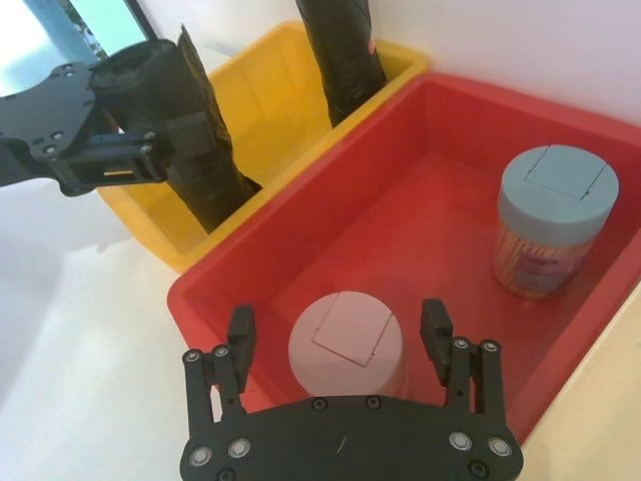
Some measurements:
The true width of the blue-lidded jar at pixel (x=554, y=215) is 4.9 centimetres.
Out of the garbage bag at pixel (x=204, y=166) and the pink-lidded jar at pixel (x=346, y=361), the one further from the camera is the garbage bag.
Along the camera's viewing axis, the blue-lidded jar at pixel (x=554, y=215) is 17.5 centimetres out.
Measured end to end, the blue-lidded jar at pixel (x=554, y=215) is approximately 8.7 centimetres.
